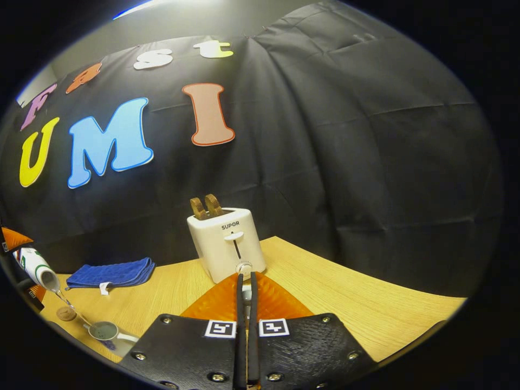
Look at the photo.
Estimate the distance between the camera and pixel x=349, y=121. In meters, please. Tell me briefly. Approximately 0.411 m.
between the boxy white toaster at x=225, y=243 and pixel x=246, y=165 which is further from camera
Tell me briefly. Pixel x=246, y=165 sits farther back.
Tell me how far into the scene pixel x=262, y=202 sits, measured from the camera. In meters, please. Tell me briefly. About 0.611 m.
